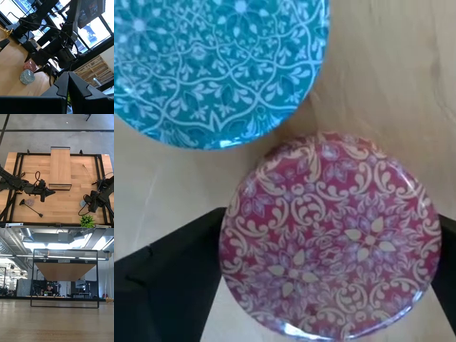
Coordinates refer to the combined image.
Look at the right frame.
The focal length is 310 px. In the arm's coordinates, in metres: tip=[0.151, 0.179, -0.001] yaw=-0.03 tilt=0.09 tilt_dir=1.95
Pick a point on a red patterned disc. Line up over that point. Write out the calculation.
Red patterned disc: pixel (329, 236)
Spot straight below the gripper: (327, 222)
Gap right in the picture ≈ -0.001 m
Gap up in the picture ≈ 0.010 m (as if seen from straight overhead; perspective puts the point's pixel below the landing spot)
Picture right, in the arm's axes = (cos(yaw), sin(yaw)) = (cos(-0.03), sin(-0.03)) = (1.000, -0.030)
Picture up, in the arm's axes = (-sin(yaw), cos(yaw)) = (0.030, 1.000)
Move = gap right × picture right + gap up × picture up = -0.001 × (1.000, -0.030) + 0.010 × (0.030, 1.000) = (-0.001, 0.010) m
Goal = tip + move = (0.151, 0.179) + (-0.001, 0.010) = (0.150, 0.189) m
Length of the move = √((-0.001)² + 0.010²) = 0.010 m
Lined up before moving (within 0.02 m)? 0.010 < 0.02, so yes
